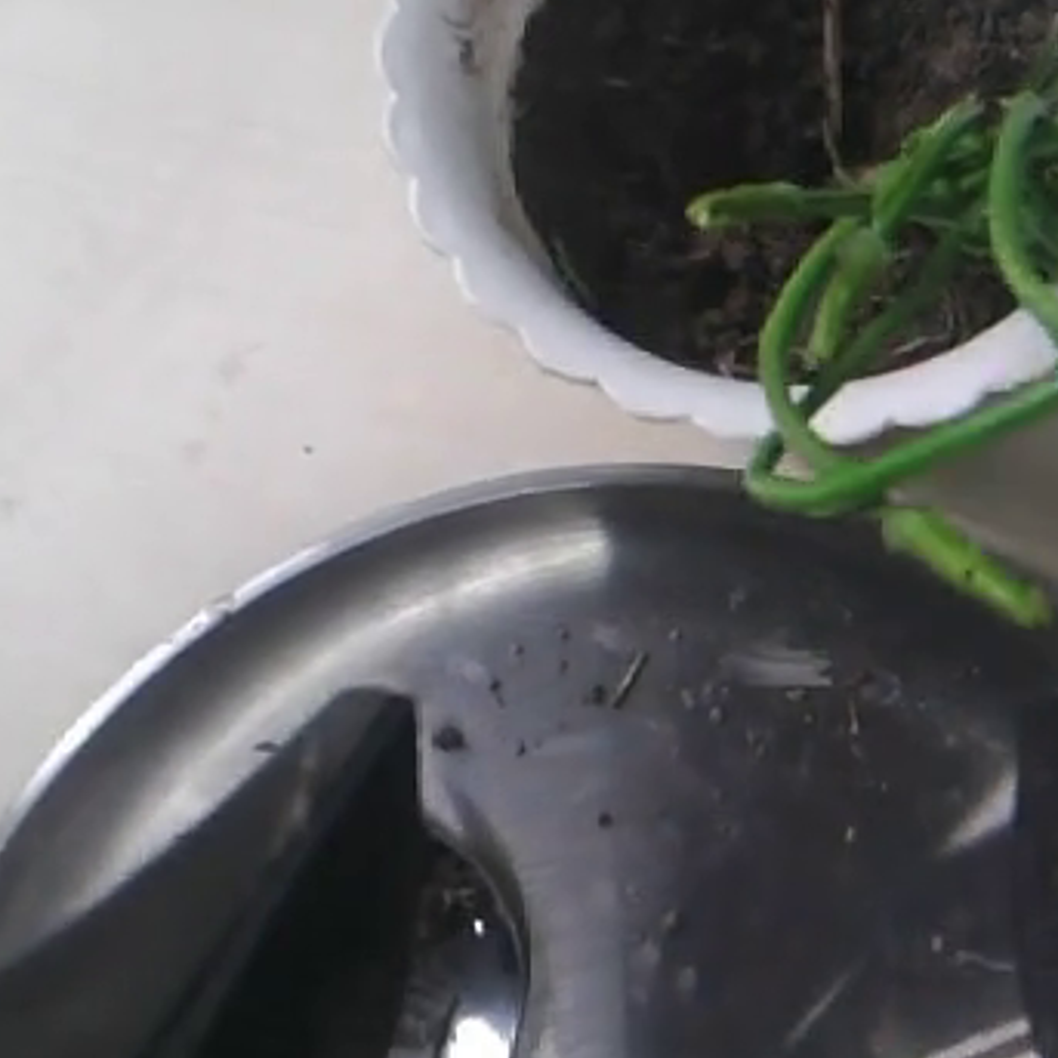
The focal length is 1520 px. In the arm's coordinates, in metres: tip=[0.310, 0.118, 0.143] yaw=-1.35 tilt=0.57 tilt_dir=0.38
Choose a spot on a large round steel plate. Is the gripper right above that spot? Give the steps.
Large round steel plate: pixel (766, 612)
Going straight down, the gripper lands at: (793, 749)
Gap right in the picture: about -0.005 m
Gap up in the picture: about 0.024 m
Picture right, in the arm's axes = (cos(yaw), sin(yaw)) = (cos(-1.35), sin(-1.35)) = (0.219, -0.976)
Picture up, in the arm's axes = (-sin(yaw), cos(yaw)) = (0.976, 0.219)
Move = gap right * picture right + gap up * picture up = -0.005 * (0.219, -0.976) + 0.024 * (0.976, 0.219) = (0.022, 0.010) m
Goal = tip + move = (0.310, 0.118) + (0.022, 0.010) = (0.332, 0.128) m
Distance to move = sqrt(0.022^2 + 0.010^2) = 0.024 m
Lined up (within 0.02 m)? 0.024 >= 0.02, so no
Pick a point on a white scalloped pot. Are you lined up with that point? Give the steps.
White scalloped pot: pixel (451, 60)
Going straight down, the gripper lands at: (793, 749)
Gap right in the picture: about -0.047 m
Gap up in the picture: about 0.098 m
Picture right, in the arm's axes = (cos(yaw), sin(yaw)) = (cos(-1.35), sin(-1.35)) = (0.219, -0.976)
Picture up, in the arm's axes = (-sin(yaw), cos(yaw)) = (0.976, 0.219)
Move = gap right * picture right + gap up * picture up = -0.047 * (0.219, -0.976) + 0.098 * (0.976, 0.219) = (0.085, 0.067) m
Goal = tip + move = (0.310, 0.118) + (0.085, 0.067) = (0.395, 0.185) m
Distance to move = sqrt(0.085^2 + 0.067^2) = 0.108 m
Lined up (within 0.02 m)? 0.108 >= 0.02, so no
